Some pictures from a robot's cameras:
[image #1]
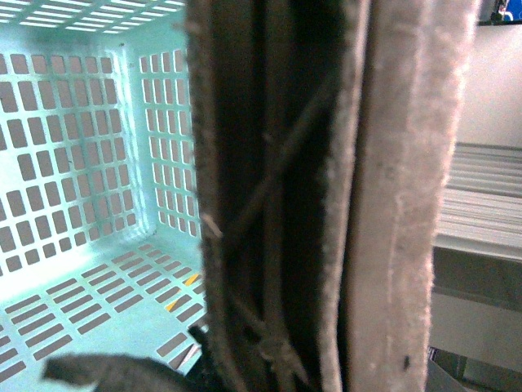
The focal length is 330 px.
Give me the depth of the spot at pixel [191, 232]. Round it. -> Approximately 33 centimetres
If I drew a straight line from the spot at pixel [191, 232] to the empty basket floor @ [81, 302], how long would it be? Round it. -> Approximately 11 centimetres
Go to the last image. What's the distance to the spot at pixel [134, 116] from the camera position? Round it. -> Approximately 31 centimetres
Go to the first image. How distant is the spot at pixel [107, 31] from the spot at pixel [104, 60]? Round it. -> Approximately 3 centimetres
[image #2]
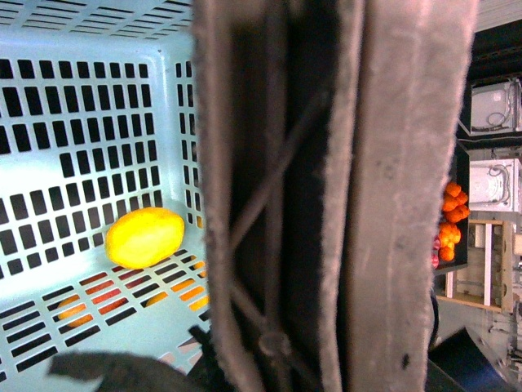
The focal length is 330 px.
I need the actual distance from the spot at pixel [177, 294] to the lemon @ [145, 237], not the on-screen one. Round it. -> Approximately 6 centimetres
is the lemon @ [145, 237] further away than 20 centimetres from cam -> Yes
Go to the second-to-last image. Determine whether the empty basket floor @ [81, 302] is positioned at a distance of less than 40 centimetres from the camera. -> Yes
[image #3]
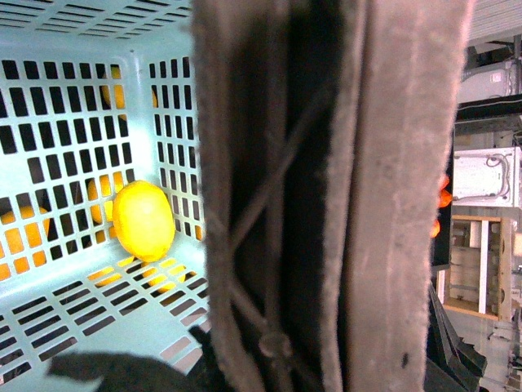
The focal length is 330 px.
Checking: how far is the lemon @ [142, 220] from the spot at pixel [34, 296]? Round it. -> Approximately 11 centimetres
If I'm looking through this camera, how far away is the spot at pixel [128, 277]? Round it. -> Approximately 31 centimetres
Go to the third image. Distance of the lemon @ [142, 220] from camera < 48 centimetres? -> Yes
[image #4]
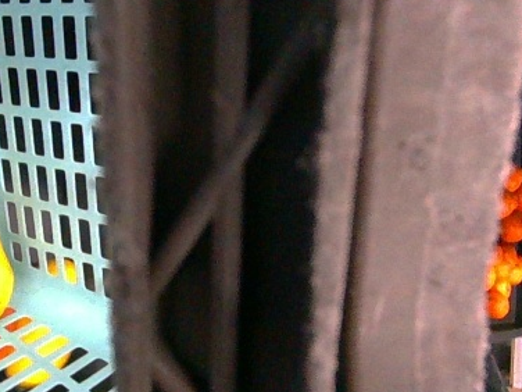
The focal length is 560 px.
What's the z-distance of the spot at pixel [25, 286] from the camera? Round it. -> Approximately 33 centimetres
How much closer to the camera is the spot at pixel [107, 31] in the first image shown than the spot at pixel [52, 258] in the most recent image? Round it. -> 5 centimetres
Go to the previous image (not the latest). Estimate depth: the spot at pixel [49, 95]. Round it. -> Approximately 27 centimetres
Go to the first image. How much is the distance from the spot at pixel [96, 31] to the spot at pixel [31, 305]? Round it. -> Approximately 23 centimetres
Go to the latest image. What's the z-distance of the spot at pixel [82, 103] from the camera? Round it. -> Approximately 28 centimetres
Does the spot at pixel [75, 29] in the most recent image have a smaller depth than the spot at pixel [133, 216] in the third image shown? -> Yes
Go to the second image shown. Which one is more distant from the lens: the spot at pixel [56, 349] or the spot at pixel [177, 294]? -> The spot at pixel [177, 294]
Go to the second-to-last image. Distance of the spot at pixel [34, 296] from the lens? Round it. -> Approximately 29 centimetres
